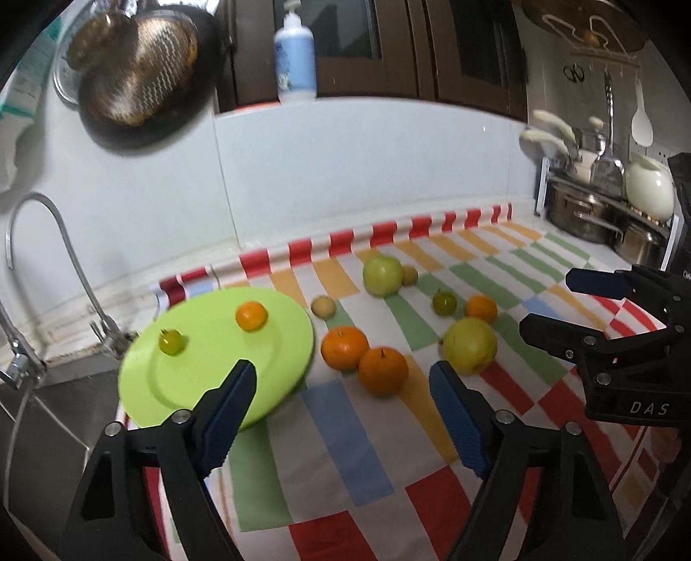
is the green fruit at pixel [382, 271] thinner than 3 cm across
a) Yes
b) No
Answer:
b) No
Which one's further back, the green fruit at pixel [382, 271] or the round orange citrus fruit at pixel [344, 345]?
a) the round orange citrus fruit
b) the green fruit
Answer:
b) the green fruit
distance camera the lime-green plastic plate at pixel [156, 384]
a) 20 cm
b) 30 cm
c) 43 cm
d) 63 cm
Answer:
a) 20 cm
